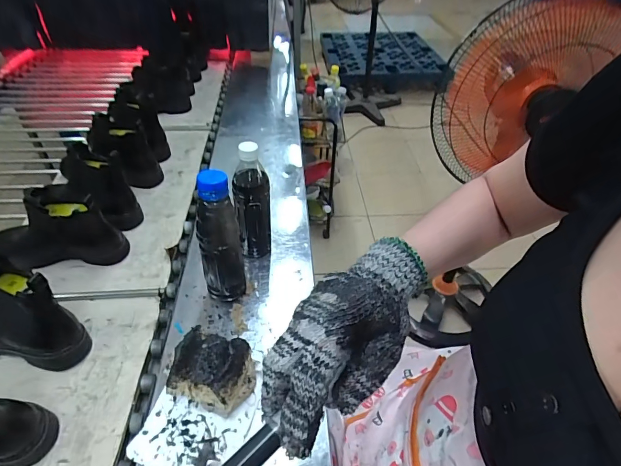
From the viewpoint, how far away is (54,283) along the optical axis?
0.666m

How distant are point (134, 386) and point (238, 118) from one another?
836 millimetres

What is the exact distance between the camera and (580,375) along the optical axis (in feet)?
0.660

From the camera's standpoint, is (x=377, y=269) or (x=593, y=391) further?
(x=377, y=269)

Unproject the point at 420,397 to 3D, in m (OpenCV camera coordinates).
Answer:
(0.115, 0.172, 0.390)

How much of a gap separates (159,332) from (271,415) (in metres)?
0.407

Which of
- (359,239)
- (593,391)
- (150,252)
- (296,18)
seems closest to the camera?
(593,391)

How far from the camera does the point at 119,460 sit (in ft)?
1.482

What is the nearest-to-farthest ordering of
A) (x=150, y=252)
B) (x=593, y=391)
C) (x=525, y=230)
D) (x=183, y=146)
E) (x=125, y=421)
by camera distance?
(x=593, y=391) < (x=525, y=230) < (x=125, y=421) < (x=150, y=252) < (x=183, y=146)

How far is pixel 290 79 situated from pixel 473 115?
65.3cm

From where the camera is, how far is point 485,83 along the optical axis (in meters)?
1.017

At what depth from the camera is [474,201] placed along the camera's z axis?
39.2cm

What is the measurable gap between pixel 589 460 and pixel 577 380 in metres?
0.038

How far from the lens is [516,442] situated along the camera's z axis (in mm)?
214

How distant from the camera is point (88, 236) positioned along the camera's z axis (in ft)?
2.108

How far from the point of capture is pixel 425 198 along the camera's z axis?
79.34 inches

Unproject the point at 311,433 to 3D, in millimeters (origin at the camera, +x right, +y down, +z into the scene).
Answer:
(1, 127, 234)

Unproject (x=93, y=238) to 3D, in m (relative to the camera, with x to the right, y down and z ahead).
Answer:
(-0.380, 0.011, 0.649)

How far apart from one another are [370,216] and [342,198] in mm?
288

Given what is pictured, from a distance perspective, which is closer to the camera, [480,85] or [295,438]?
[295,438]

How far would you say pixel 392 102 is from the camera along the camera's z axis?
272.4 centimetres

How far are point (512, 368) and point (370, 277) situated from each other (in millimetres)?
114

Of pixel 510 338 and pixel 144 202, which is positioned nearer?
pixel 510 338
